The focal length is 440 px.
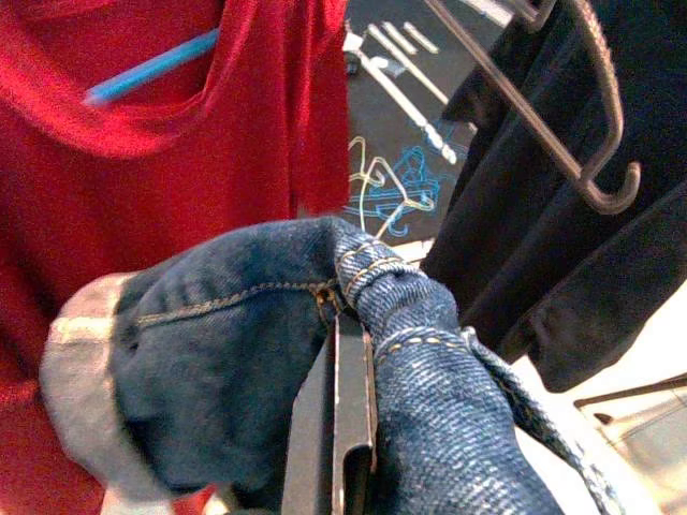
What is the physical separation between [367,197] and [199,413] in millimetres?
1214

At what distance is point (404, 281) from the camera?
9.7 cm

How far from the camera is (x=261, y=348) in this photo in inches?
5.10

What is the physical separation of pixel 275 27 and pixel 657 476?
112.0 cm

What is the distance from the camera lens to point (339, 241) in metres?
0.11

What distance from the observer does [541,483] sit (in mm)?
68

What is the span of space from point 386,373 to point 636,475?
1.11 metres

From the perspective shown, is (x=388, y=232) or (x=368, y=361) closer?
(x=368, y=361)

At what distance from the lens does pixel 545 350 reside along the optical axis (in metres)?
0.49

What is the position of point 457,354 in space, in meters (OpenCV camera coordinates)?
(0.020, 0.018, 0.081)

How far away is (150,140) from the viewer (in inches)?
11.12

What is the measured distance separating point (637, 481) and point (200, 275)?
1110 mm

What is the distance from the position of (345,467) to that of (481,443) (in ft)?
0.07

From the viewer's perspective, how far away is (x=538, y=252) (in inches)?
19.14

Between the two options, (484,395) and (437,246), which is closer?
(484,395)

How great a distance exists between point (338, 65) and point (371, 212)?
86.8 cm

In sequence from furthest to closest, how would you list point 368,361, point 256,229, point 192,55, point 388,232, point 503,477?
point 388,232, point 192,55, point 256,229, point 368,361, point 503,477

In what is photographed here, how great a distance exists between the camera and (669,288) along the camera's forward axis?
0.38 meters

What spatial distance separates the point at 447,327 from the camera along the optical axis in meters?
0.09

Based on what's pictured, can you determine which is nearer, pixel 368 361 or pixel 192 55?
pixel 368 361

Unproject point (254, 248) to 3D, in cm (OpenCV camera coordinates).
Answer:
(-2.7, -0.3, 12.6)

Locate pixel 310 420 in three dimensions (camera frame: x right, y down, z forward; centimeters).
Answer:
(-0.7, 2.8, 7.6)

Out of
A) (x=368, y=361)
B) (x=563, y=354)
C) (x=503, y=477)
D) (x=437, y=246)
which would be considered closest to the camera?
(x=503, y=477)
